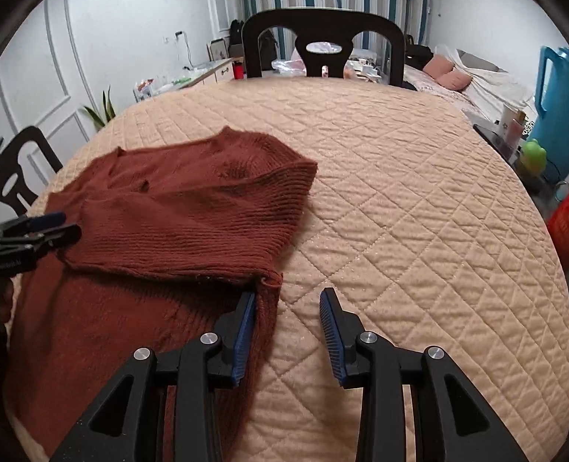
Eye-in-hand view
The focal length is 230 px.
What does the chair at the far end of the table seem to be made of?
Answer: It seems to be made of wood painted black.
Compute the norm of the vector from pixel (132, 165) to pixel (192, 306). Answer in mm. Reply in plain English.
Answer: About 221 millimeters apart.
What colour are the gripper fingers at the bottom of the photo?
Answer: Black
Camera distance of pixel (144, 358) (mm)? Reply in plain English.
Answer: Close to 60 millimeters.
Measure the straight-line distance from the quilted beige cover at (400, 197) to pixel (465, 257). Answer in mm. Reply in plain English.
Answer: About 75 millimeters.
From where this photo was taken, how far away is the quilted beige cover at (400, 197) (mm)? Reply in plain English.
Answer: I'd estimate 175 millimeters.
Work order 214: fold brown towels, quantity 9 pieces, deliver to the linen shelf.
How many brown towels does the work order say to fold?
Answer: 9 pieces
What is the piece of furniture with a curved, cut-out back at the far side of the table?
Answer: A chair
